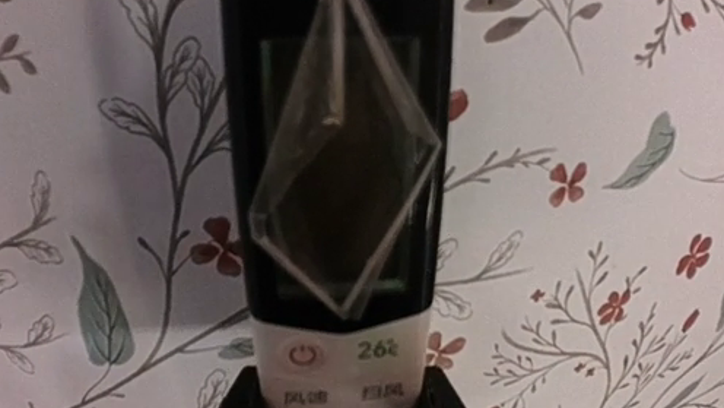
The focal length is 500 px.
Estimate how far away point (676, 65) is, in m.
0.113
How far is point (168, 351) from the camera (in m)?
0.108
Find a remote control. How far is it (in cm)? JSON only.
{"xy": [339, 398], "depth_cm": 7.5}
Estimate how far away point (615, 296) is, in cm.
12.8
